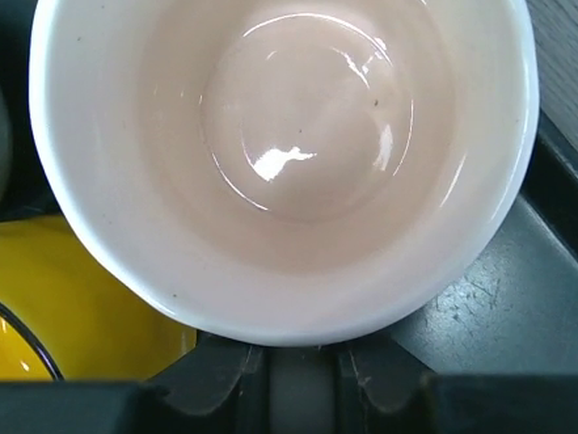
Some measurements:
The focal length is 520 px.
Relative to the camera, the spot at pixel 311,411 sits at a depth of 94 mm.
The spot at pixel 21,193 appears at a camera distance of 195 mm.
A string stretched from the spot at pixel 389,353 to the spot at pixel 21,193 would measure 160 mm.
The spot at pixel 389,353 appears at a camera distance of 91 mm.
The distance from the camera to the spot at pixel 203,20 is 116 mm.
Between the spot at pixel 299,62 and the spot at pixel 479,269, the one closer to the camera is the spot at pixel 299,62.
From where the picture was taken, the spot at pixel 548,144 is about 145 mm away.
